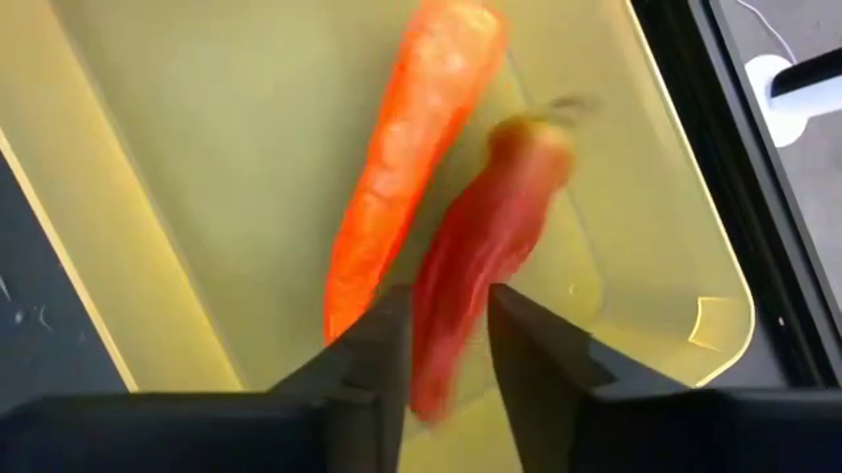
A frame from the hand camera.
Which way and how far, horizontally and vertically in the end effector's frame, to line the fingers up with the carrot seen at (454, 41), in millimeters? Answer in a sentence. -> The alignment correction needed for the carrot seen at (454, 41) in the gripper's frame is 3 mm to the right and 67 mm up.
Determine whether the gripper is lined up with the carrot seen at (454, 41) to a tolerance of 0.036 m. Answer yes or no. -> No.
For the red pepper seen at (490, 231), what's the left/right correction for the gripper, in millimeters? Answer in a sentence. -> In the left-right direction, the red pepper seen at (490, 231) is displaced from the claw by 15 mm to the right.
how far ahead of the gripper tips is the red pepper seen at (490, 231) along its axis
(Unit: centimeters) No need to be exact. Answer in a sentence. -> For the fingertips to be even with the red pepper seen at (490, 231), the arm must advance 5 cm.
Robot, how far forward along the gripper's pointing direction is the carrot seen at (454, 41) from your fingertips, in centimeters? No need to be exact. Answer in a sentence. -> Only counting the approach direction, the carrot seen at (454, 41) is forward of the fingertip plane by 8 cm.
